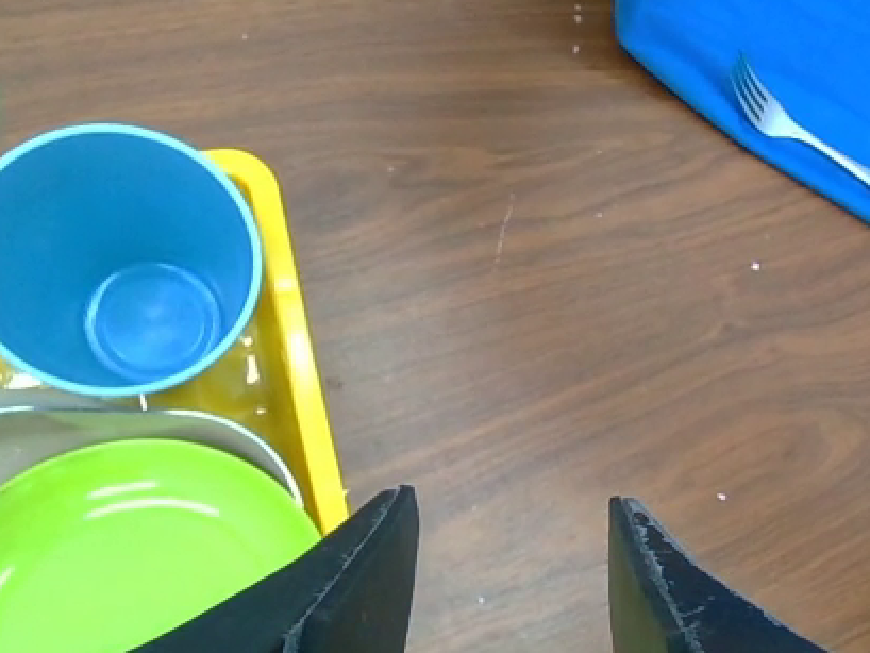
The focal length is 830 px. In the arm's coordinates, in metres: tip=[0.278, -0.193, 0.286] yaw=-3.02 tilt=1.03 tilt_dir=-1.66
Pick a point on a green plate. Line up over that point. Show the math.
Green plate: pixel (109, 543)
Going straight down, the gripper lands at: (342, 506)
Gap right in the picture ≈ -0.092 m
Gap up in the picture ≈ -0.014 m
Picture right, in the arm's axes = (cos(yaw), sin(yaw)) = (cos(-3.02), sin(-3.02)) = (-0.993, -0.121)
Picture up, in the arm's axes = (-sin(yaw), cos(yaw)) = (0.121, -0.993)
Move = gap right × picture right + gap up × picture up = -0.092 × (-0.993, -0.121) + (-0.014) × (0.121, -0.993) = (0.090, 0.025) m
Goal = tip + move = (0.278, -0.193) + (0.090, 0.025) = (0.368, -0.168) m
Length of the move = √(0.090² + 0.025²) = 0.093 m
Lined up already (within 0.02 m)? 0.093 ≥ 0.02, so no
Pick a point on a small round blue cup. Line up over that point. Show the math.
Small round blue cup: pixel (105, 245)
Going straight down, the gripper lands at: (342, 506)
Gap right in the picture ≈ -0.106 m
Gap up in the picture ≈ 0.107 m
Picture right, in the arm's axes = (cos(yaw), sin(yaw)) = (cos(-3.02), sin(-3.02)) = (-0.993, -0.121)
Picture up, in the arm's axes = (-sin(yaw), cos(yaw)) = (0.121, -0.993)
Move = gap right × picture right + gap up × picture up = -0.106 × (-0.993, -0.121) + 0.107 × (0.121, -0.993) = (0.118, -0.093) m
Goal = tip + move = (0.278, -0.193) + (0.118, -0.093) = (0.396, -0.286) m
Length of the move = √(0.118² + (-0.093)²) = 0.150 m
Lined up already (within 0.02 m)? 0.150 ≥ 0.02, so no
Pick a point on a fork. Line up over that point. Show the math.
Fork: pixel (758, 103)
Going straight down, the gripper lands at: (342, 506)
Gap right in the picture ≈ 0.236 m
Gap up in the picture ≈ 0.245 m
Picture right, in the arm's axes = (cos(yaw), sin(yaw)) = (cos(-3.02), sin(-3.02)) = (-0.993, -0.121)
Picture up, in the arm's axes = (-sin(yaw), cos(yaw)) = (0.121, -0.993)
Move = gap right × picture right + gap up × picture up = 0.236 × (-0.993, -0.121) + 0.245 × (0.121, -0.993) = (-0.205, -0.272) m
Goal = tip + move = (0.278, -0.193) + (-0.205, -0.272) = (0.073, -0.465) m
Length of the move = √((-0.205)² + (-0.272)²) = 0.341 m
Lined up already (within 0.02 m)? 0.341 ≥ 0.02, so no
